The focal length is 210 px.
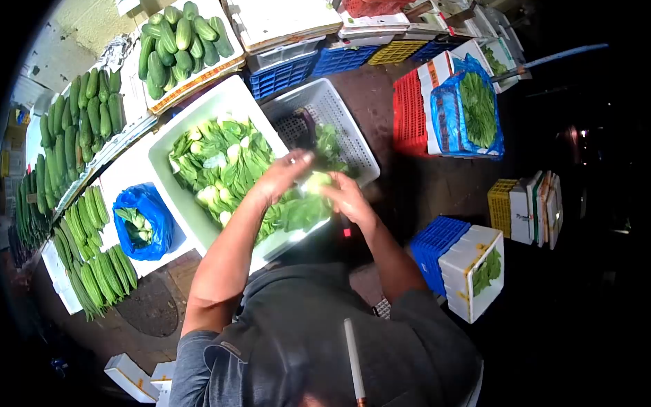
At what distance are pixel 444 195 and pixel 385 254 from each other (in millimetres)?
1508

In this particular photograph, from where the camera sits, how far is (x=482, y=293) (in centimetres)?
124.8

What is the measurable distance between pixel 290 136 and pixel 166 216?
867 millimetres

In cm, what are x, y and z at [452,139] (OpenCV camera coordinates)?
(67.4, -33.5, 94.3)

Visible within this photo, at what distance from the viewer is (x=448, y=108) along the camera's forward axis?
0.91m

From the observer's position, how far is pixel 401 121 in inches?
53.98

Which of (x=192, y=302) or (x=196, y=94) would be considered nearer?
(x=192, y=302)

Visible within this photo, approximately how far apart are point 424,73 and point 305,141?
2.907 feet

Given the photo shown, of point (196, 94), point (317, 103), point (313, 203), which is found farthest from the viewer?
point (317, 103)

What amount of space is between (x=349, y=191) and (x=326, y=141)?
0.91 metres

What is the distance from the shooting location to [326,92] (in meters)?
1.00

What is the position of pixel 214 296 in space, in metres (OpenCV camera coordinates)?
(-0.188, 0.161, 0.301)

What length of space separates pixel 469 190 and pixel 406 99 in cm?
116.0

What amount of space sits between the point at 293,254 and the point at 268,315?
42.4 cm

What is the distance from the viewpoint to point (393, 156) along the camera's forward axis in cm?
149.5

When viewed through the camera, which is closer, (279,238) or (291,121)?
(279,238)

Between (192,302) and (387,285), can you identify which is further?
(387,285)

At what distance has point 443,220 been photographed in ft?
5.07

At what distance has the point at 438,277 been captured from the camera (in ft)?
4.48

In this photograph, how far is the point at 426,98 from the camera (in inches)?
41.93

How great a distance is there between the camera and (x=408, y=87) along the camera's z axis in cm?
126.5

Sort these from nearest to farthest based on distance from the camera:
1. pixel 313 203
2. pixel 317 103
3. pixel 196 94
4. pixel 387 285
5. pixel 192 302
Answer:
1. pixel 192 302
2. pixel 387 285
3. pixel 313 203
4. pixel 196 94
5. pixel 317 103

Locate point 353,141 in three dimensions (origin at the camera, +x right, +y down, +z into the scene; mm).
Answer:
(154, -342, 1134)
